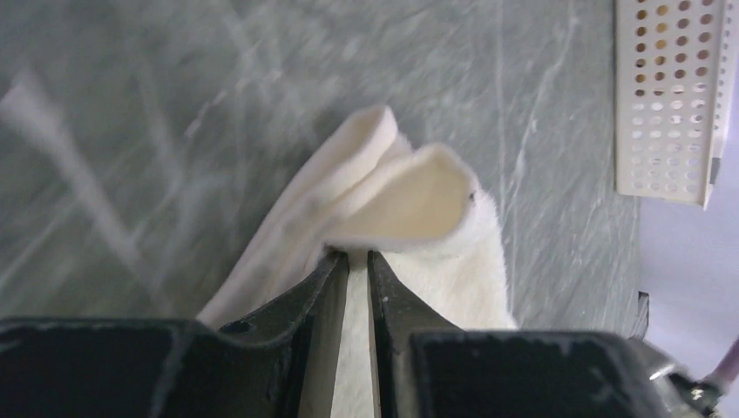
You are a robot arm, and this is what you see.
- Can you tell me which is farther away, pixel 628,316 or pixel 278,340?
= pixel 628,316
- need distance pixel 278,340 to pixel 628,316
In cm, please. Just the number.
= 69.3
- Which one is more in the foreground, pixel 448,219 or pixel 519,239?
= pixel 448,219
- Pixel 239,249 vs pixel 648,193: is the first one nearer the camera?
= yes
